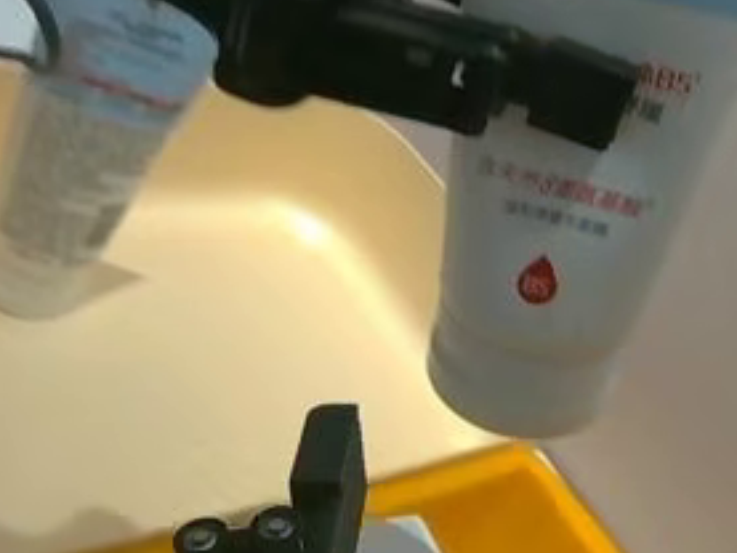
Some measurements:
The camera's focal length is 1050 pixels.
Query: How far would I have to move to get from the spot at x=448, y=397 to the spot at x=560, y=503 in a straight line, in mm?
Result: 212 mm
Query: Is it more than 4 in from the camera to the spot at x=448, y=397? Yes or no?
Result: Yes
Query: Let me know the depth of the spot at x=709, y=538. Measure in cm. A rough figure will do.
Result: 51 cm
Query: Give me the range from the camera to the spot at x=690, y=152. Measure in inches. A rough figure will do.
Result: 8 in
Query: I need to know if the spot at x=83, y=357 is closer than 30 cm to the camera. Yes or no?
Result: No
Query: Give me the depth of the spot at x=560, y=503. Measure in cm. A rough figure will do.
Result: 45 cm
